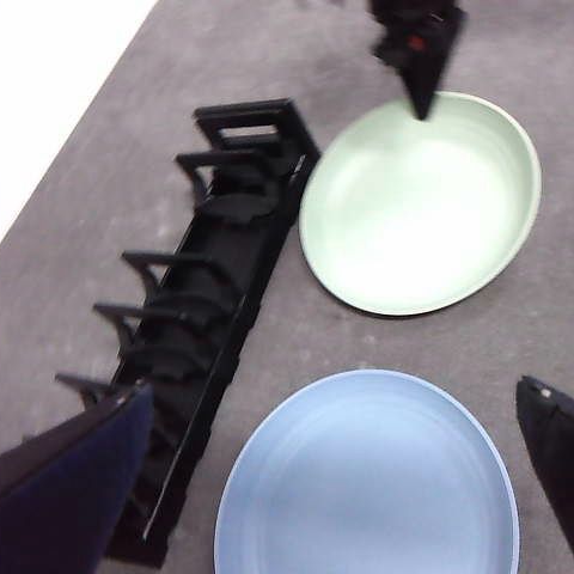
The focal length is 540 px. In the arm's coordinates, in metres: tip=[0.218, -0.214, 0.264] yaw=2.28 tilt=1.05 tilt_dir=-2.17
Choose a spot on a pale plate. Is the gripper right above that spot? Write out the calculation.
Pale plate: at (370, 475)
Spot straight below the gripper: (513, 560)
Error right in the picture ≈ -0.084 m
Error up in the picture ≈ 0.060 m
Picture right, in the arm's axes = (cos(yaw), sin(yaw)) = (cos(2.28), sin(2.28)) = (-0.651, 0.759)
Picture up, in the arm's axes = (-sin(yaw), cos(yaw)) = (-0.759, -0.651)
Move = error right × picture right + error up × picture up = -0.084 × (-0.651, 0.759) + 0.060 × (-0.759, -0.651) = (0.009, -0.103) m
New position = tip + move = (0.218, -0.214) + (0.009, -0.103) = (0.227, -0.317) m
Distance to move = √(0.009² + (-0.103)²) = 0.103 m
Lined up (within 0.02 m)? 0.103 ≥ 0.02, so no
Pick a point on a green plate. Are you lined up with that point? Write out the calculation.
Green plate: at (417, 209)
Spot straight below the gripper: (513, 560)
Error right in the picture ≈ -0.025 m
Error up in the picture ≈ 0.281 m
Picture right, in the arm's axes = (cos(yaw), sin(yaw)) = (cos(2.28), sin(2.28)) = (-0.651, 0.759)
Picture up, in the arm's axes = (-sin(yaw), cos(yaw)) = (-0.759, -0.651)
Move = error right × picture right + error up × picture up = -0.025 × (-0.651, 0.759) + 0.281 × (-0.759, -0.651) = (-0.197, -0.202) m
New position = tip + move = (0.218, -0.214) + (-0.197, -0.202) = (0.021, -0.416) m
Distance to move = √((-0.197)² + (-0.202)²) = 0.282 m
Lined up (within 0.02 m)? 0.282 ≥ 0.02, so no
